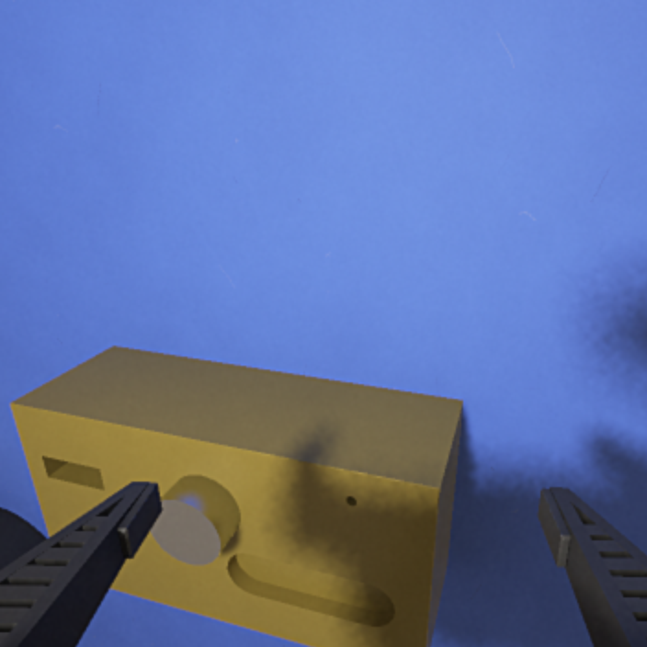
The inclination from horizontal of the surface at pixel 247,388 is 90°.
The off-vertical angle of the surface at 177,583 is 90°.
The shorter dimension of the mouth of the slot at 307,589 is 1 inch.
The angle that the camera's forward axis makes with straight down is 31°.
